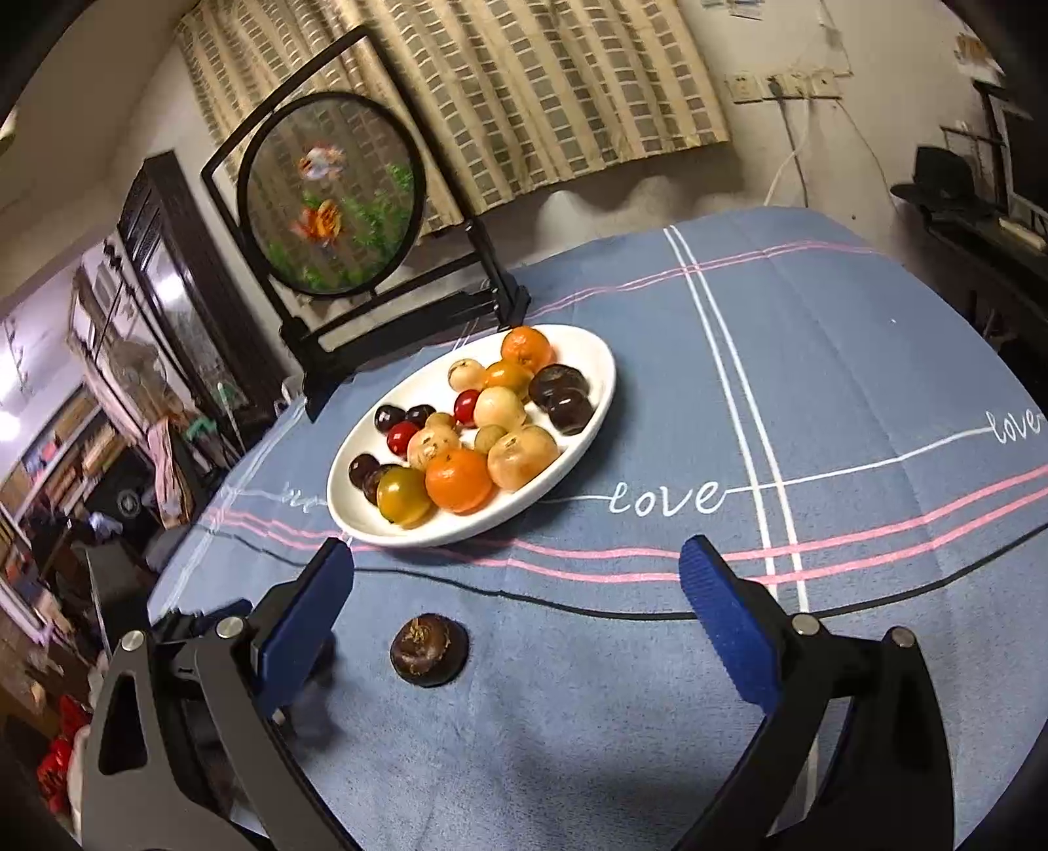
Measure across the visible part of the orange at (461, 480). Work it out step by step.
Real span ≈ 4.2 cm
Opposite edges: (427, 491), (488, 473)
Span in pixels = √((488 - 427)² + (491 - 473)²) = 64 px
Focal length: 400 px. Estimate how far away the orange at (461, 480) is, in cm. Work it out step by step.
Depth = focal length × real span / span in pixels = 400 × 4.2 / 64 = 26.2 cm
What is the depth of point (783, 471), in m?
0.178
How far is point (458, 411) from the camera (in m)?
0.330
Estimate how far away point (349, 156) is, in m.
0.378
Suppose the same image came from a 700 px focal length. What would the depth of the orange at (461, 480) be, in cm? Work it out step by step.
Depth = focal length × real span / span in pixels = 700 × 4.2 / 64 = 45.9 cm
